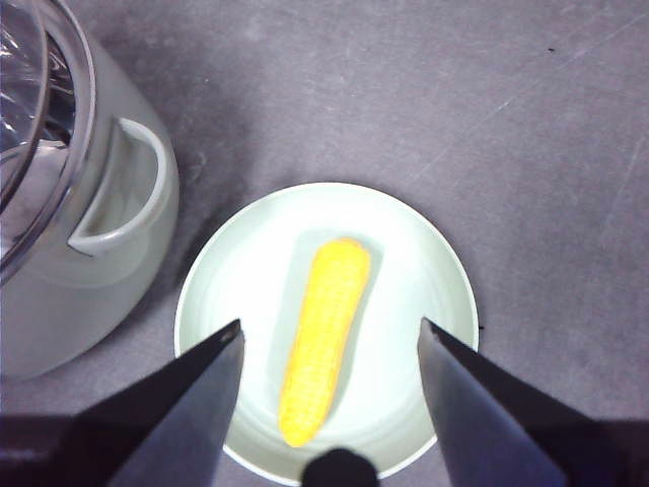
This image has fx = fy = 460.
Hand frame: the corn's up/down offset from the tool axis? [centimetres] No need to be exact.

9 centimeters down.

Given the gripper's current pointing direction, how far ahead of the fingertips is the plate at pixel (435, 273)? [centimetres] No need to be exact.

About 18 centimeters.

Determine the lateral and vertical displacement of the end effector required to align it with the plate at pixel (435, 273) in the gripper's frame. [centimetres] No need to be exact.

7 centimeters to the right; 7 centimeters down.

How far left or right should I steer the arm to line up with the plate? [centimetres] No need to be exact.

7 centimeters to the right.

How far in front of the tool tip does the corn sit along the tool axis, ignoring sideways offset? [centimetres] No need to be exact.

About 13 centimeters.

